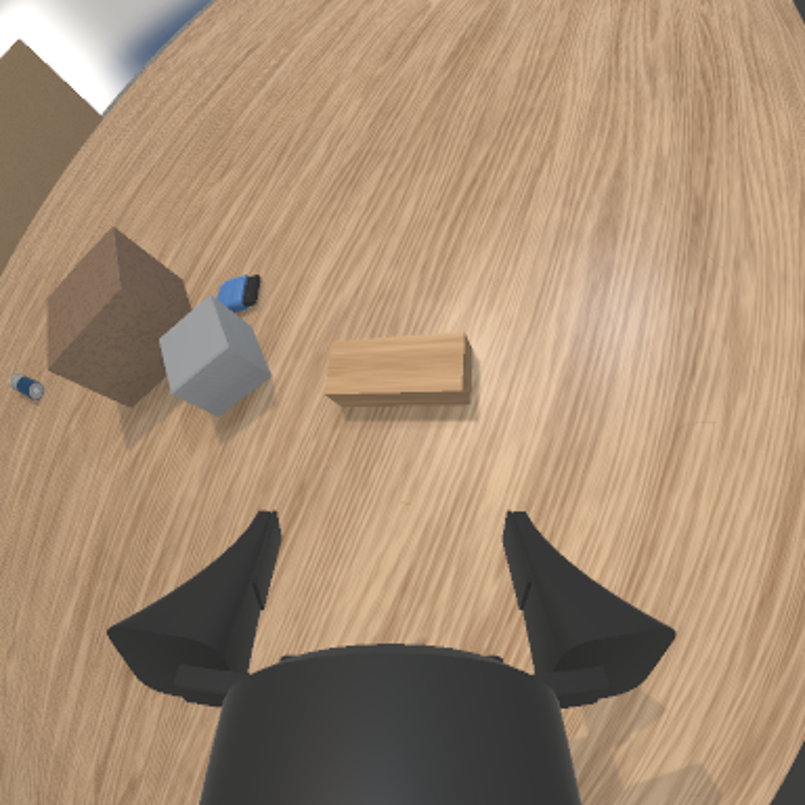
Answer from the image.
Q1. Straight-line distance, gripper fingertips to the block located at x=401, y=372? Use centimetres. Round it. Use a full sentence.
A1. From the fingertips, the distance to the block located at x=401, y=372 comes to 10 centimeters.

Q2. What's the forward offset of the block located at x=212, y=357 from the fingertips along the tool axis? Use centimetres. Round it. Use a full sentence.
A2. To be level with the block located at x=212, y=357, the gripper must still advance 12 centimeters.

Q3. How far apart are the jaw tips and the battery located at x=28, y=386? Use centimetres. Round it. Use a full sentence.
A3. The gap from the gripper tips to the battery located at x=28, y=386 is around 42 centimeters.

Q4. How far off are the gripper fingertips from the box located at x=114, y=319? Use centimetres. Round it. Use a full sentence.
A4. From the fingertips, the distance to the box located at x=114, y=319 comes to 22 centimeters.

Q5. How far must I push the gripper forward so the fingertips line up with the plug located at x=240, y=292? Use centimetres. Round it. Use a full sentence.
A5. Projected onto the approach axis, the distance from the fingertips to the plug located at x=240, y=292 comes to 19 centimeters.

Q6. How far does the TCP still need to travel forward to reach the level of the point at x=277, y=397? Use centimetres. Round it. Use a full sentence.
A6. Along the gripper's pointing direction, the point at x=277, y=397 lies ahead of the fingertips by 14 centimeters.

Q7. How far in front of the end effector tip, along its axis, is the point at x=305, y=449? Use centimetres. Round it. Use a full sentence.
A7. For the fingertips to be even with the point at x=305, y=449, the arm must advance 11 centimeters.

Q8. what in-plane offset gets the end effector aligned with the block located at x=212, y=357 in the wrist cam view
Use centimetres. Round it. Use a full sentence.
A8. In the wrist camera view, aligning the jaws with the block located at x=212, y=357 takes a move of 9 centimeters left and 0 centimeters up.

